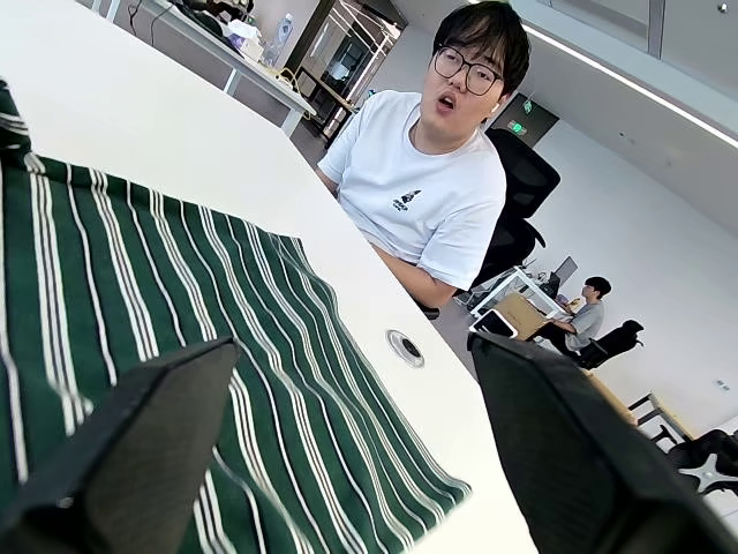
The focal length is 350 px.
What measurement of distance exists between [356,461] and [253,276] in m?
0.175

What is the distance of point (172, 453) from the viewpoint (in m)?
0.069

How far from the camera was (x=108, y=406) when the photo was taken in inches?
2.38

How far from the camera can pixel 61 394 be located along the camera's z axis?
0.461 ft

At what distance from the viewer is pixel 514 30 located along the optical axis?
718mm

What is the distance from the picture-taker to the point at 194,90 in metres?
0.635

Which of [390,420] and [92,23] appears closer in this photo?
[390,420]

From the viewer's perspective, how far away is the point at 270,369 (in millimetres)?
230

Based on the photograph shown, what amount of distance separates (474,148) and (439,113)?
0.378 ft

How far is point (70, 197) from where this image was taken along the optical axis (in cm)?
22.7

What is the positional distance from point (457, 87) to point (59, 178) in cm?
75.4

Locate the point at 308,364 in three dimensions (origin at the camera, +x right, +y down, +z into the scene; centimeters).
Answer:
(-4.3, 4.6, 26.4)

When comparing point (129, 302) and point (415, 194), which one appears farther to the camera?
point (415, 194)

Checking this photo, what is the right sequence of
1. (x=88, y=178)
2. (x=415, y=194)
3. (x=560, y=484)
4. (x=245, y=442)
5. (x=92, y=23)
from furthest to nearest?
(x=415, y=194)
(x=92, y=23)
(x=88, y=178)
(x=245, y=442)
(x=560, y=484)

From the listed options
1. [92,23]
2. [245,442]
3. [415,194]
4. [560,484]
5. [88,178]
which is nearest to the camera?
[560,484]

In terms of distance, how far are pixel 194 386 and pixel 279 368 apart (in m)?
0.164

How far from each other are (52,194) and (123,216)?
40 millimetres

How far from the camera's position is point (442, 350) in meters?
0.473

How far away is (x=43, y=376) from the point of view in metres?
0.141

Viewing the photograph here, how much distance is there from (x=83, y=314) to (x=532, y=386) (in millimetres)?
202

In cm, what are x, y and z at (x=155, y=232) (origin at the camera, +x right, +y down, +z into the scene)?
(-15.4, -5.2, 25.9)

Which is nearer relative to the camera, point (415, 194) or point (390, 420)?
point (390, 420)

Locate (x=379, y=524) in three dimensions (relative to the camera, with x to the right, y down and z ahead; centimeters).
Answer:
(0.9, 12.5, 20.0)
